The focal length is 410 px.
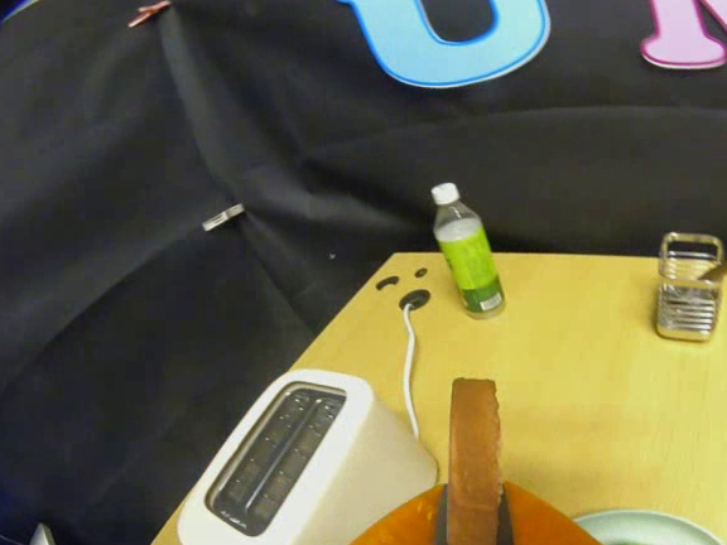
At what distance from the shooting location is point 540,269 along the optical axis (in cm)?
63.3

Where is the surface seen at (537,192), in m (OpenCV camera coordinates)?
(0.278, -0.161, 0.635)

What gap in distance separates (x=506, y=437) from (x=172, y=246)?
0.848m

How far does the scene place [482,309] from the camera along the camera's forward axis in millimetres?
570

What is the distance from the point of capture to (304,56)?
2.307 feet

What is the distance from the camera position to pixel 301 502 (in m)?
0.226

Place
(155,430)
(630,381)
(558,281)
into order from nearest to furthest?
1. (630,381)
2. (558,281)
3. (155,430)

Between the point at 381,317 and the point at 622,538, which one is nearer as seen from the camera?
the point at 622,538

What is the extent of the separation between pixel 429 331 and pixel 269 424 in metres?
0.349

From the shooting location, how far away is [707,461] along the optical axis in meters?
0.236

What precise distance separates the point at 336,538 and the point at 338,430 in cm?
8.9

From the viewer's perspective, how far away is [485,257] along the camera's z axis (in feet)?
1.751

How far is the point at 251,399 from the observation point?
40.12 inches

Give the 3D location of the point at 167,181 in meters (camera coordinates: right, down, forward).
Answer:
(-0.481, -0.258, 0.893)

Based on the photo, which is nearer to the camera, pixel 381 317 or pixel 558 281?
pixel 558 281

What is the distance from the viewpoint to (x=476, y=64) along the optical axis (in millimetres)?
552

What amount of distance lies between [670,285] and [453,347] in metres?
0.305
